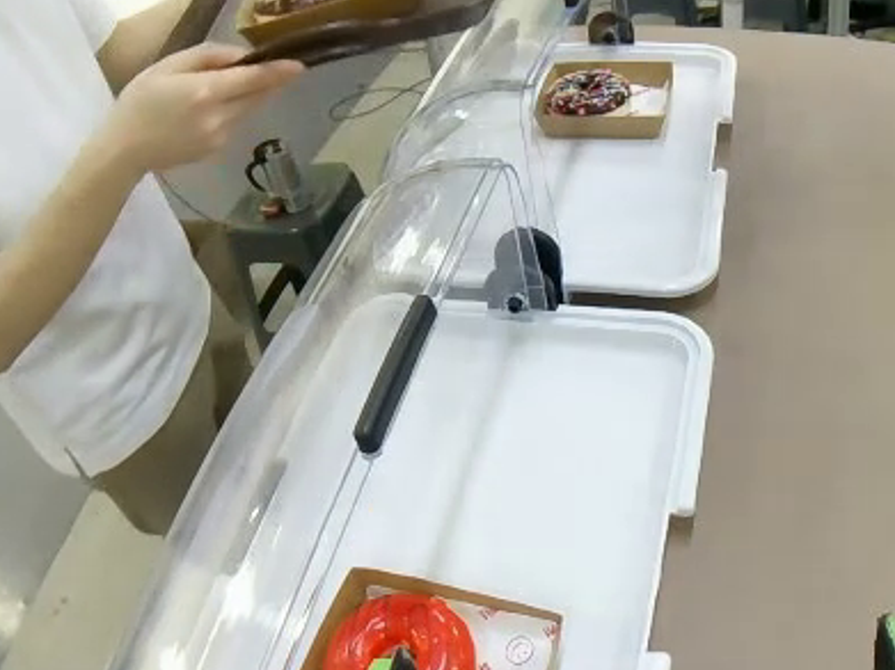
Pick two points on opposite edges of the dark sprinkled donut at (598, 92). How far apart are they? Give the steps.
True size ≈ 8.6 cm
Edges: (550, 92), (630, 92)
Size in pixels = 630 - 550 = 80 px
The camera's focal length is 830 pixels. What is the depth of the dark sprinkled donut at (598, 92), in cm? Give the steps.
Depth = focal length · true size / size in pixels = 830 · 8.6 / 80 = 89.2 cm
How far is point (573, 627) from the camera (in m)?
0.50
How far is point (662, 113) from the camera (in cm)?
85.1
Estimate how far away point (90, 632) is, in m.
1.50
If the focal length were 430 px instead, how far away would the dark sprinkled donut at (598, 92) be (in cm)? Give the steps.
Depth = focal length · true size / size in pixels = 430 · 8.6 / 80 = 46.2 cm
